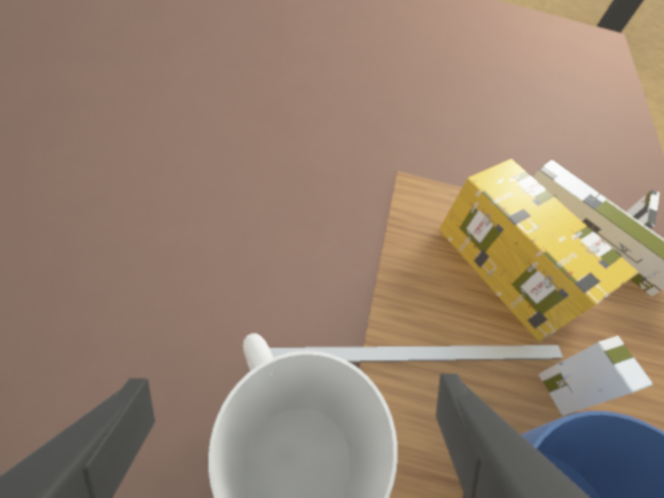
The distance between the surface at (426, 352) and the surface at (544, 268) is 0.106 m.
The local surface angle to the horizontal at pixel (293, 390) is 86°.
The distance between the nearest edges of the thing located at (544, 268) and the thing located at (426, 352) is 0.004 m.
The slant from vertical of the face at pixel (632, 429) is 2°.
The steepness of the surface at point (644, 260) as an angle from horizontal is 90°.
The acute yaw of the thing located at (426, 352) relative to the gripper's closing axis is 2°.
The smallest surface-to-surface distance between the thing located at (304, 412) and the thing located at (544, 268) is 0.168 m.
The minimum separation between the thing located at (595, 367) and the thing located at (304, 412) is 0.153 m.
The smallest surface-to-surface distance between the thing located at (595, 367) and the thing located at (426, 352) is 0.007 m.
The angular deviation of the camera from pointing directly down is 34°.
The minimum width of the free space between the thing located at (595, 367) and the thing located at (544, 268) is 0.022 m.
